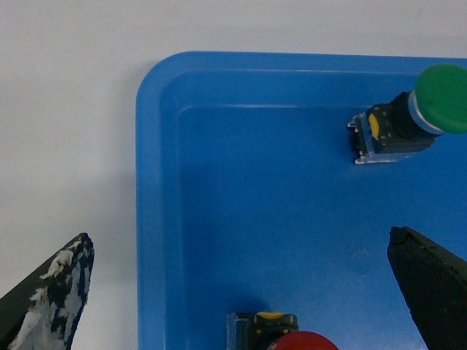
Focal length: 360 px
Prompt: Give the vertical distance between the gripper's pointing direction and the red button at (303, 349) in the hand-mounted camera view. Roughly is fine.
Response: down: 5 cm

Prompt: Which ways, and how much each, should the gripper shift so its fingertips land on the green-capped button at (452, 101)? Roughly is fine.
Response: right: 11 cm; up: 1 cm; forward: 9 cm

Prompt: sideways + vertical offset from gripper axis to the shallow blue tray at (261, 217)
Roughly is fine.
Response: right: 2 cm; down: 7 cm

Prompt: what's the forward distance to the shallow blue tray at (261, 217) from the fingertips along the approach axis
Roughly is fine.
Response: about 10 cm

